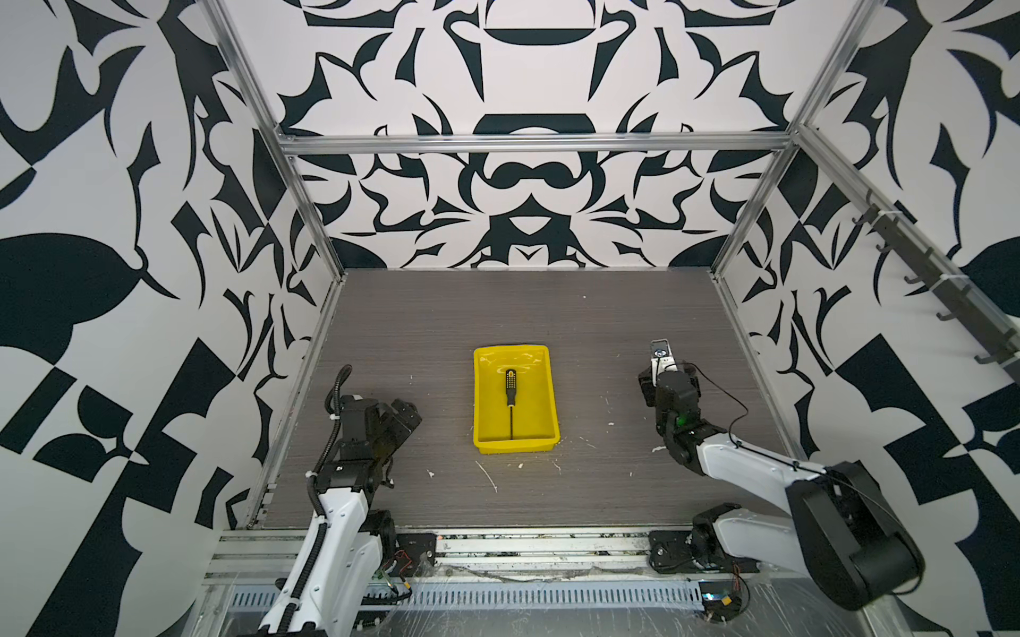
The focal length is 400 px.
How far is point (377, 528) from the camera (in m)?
0.644
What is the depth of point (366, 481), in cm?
59.6
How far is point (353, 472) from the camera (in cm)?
59.5
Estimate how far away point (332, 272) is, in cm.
125.2
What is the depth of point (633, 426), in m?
0.919
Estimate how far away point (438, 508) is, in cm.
80.8
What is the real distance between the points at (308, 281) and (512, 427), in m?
0.693
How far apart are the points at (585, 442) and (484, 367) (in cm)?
30.5
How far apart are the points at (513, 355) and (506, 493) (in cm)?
33.0
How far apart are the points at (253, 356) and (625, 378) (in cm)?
86.1
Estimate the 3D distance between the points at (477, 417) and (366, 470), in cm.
29.8
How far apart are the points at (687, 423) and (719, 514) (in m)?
0.148
